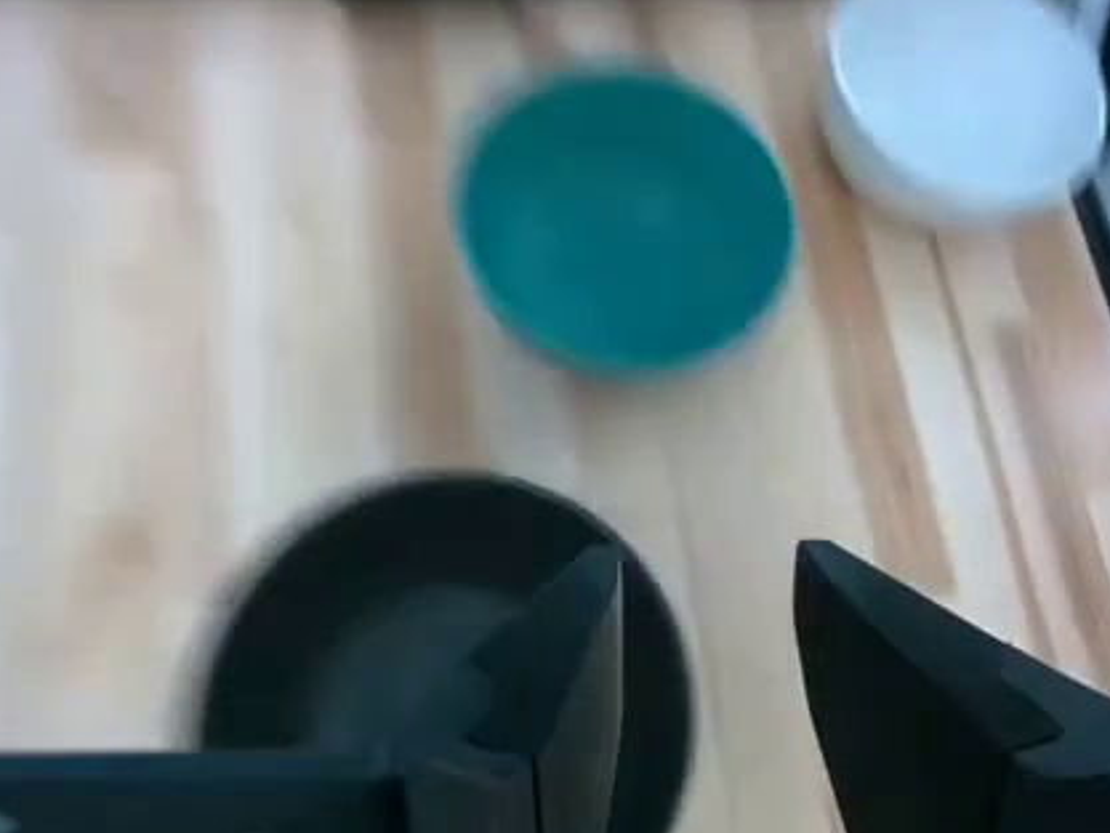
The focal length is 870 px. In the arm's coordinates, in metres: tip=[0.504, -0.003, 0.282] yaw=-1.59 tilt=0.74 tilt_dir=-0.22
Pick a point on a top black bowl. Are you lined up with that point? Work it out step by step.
Top black bowl: pixel (405, 650)
Spot straight below the gripper: (538, 711)
Error right in the image ~ -0.053 m
Error up in the image ~ 0.019 m
Image right, in the arm's axes = (cos(yaw), sin(yaw)) = (cos(-1.59), sin(-1.59)) = (-0.019, -1.000)
Image up, in the arm's axes = (-sin(yaw), cos(yaw)) = (1.000, -0.019)
Move = error right * image right + error up * image up = -0.053 * (-0.019, -1.000) + 0.019 * (1.000, -0.019) = (0.020, 0.053) m
New position = tip + move = (0.504, -0.003) + (0.020, 0.053) = (0.524, 0.050) m
Length of the move = sqrt(0.020**2 + 0.053**2) = 0.057 m
Lined up (within 0.02 m)? 0.057 >= 0.02, so no
